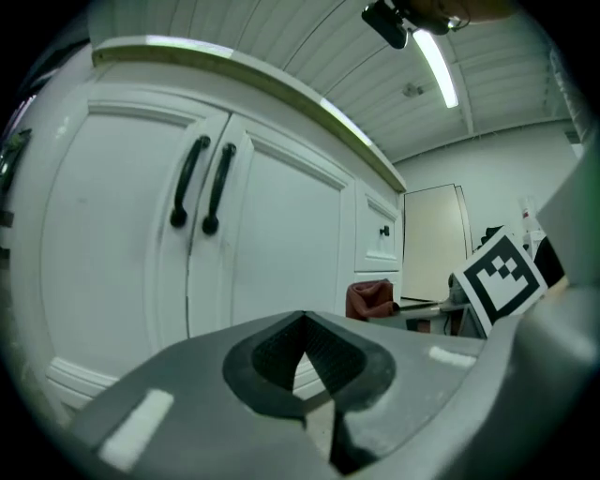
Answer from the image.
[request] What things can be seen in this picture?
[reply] There are white cabinet doors with dark handles, a small drawer, a gripper, a black and white patterned marker, a reddish-brown item and a ceiling light.
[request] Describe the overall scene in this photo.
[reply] A wide-angle camera looks past a gripper toward a white cabinet with dark handles. To the right there is a card with a black and white square pattern, a reddish-brown item and a pale door-like panel farther back. A bright strip light hangs on the white panelled ceiling.
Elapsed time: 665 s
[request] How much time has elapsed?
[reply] The elapsed time is 665 seconds.
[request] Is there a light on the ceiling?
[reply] Yes, a bright strip light.
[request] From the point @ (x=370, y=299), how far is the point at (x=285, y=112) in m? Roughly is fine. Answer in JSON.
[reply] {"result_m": 0.35}
